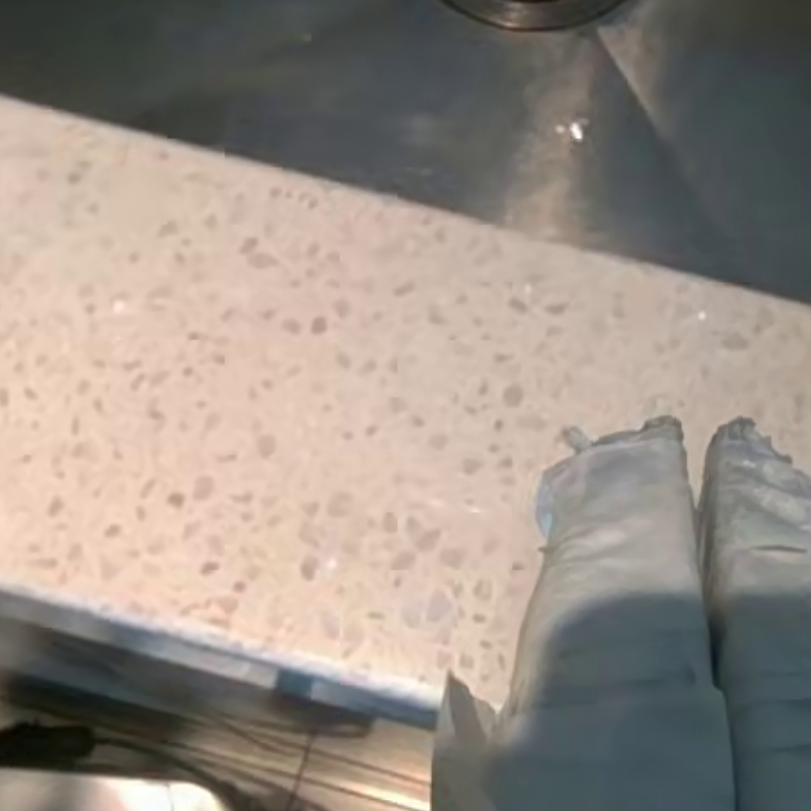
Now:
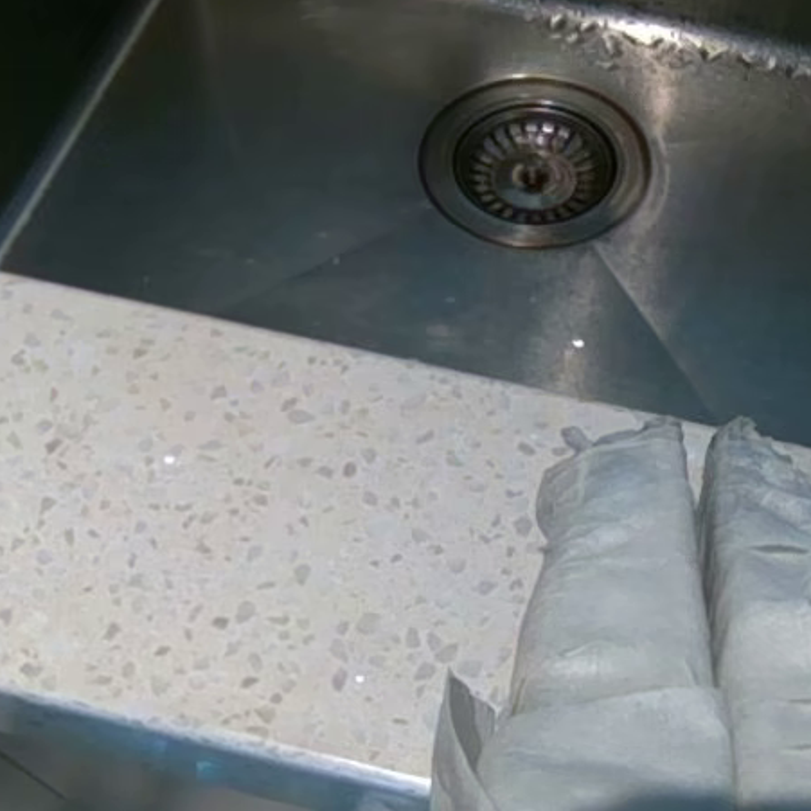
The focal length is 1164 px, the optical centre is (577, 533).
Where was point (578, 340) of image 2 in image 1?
[574, 138]
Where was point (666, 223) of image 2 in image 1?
[675, 5]
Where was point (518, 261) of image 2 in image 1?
[511, 45]
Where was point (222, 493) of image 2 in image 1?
[174, 350]
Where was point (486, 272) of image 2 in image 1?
[475, 57]
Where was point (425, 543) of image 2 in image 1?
[404, 415]
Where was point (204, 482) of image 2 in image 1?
[153, 336]
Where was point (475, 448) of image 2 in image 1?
[461, 304]
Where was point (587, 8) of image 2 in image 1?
out of view
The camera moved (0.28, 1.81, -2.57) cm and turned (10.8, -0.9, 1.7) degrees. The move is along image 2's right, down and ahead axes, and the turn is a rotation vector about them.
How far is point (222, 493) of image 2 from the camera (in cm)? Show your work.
In image 1: (174, 350)
Lens distortion: small
Without the rotation = (174, 350) rotated by (-10.8, 0.9, -1.7) degrees = (197, 583)
Shift in y = 583 − 493 = 90 px
Pixels from centre = 583 − 533 = 50 px
Depth = (focal length × move down − pixels from centre × move ahead) ÷ shift = (1164 × 1.81 − 50 × (-2.57)) ÷ 90 = (2106.84 − (-128.5)) ÷ 90 = 2235.34 ÷ 90 = 24.8 cm
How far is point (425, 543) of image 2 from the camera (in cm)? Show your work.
In image 1: (404, 415)
Lens distortion: small
Without the rotation = (404, 415) rotated by (-10.8, 0.9, -1.7) degrees = (423, 640)
Shift in y = 640 − 543 = 97 px
Pixels from centre = 640 − 533 = 107 px
Depth = (focal length × move down − pixels from centre × move ahead) ÷ shift = (1164 × 1.81 − 107 × (-2.57)) ÷ 97 = (2106.84 − (-274.99)) ÷ 97 = 2381.83 ÷ 97 = 24.6 cm
